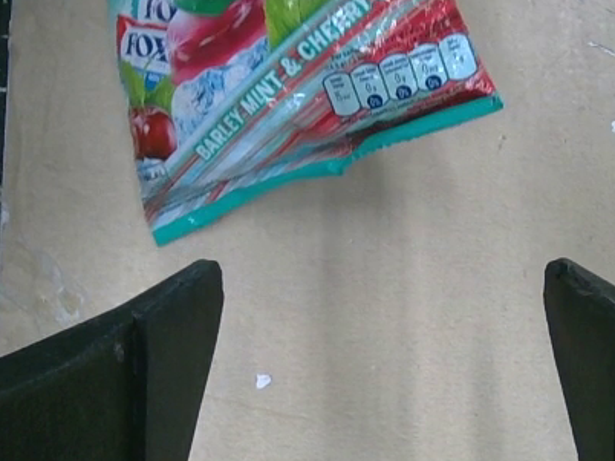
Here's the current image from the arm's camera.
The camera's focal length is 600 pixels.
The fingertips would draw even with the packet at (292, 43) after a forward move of 5.9 centimeters.
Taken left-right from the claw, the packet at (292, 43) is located 2.5 centimeters to the left.
